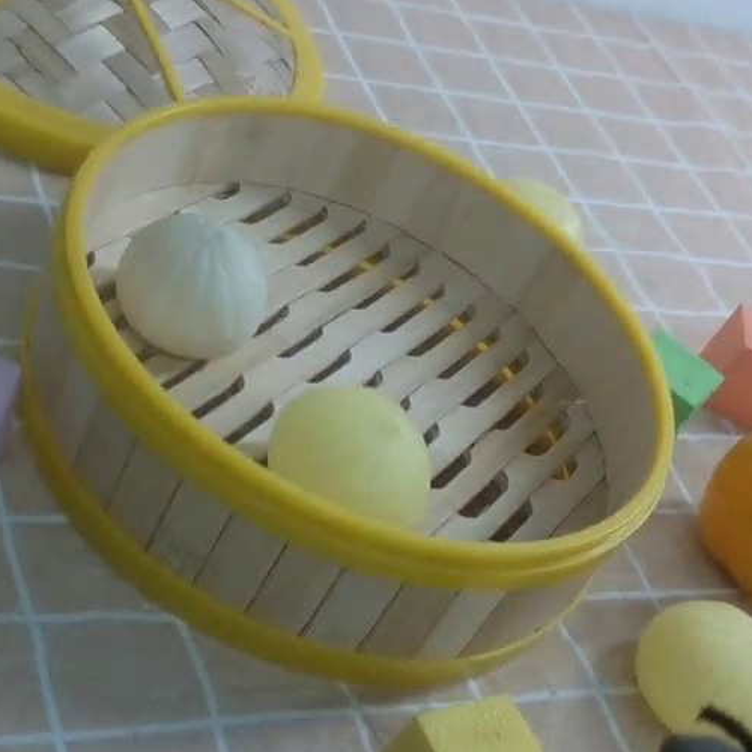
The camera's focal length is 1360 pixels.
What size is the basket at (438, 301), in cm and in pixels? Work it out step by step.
Real size ≈ 19.7 cm
Edge pixels: (50, 276), (639, 524)
Apparent size = √((639 - 50)² + (524 - 276)²) = 639 px
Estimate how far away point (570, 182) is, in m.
0.697
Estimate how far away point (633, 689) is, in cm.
46.9
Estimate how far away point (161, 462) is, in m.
0.385
